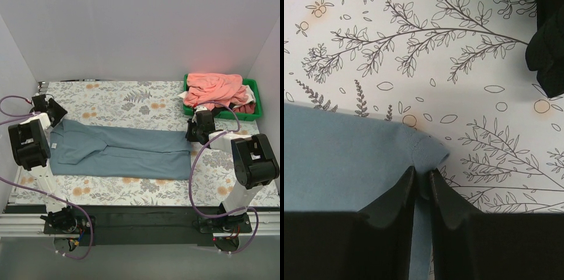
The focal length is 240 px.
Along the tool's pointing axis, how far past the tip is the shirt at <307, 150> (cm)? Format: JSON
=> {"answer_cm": 2.0}
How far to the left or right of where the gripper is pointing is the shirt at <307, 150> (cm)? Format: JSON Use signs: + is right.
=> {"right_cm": -7.9}
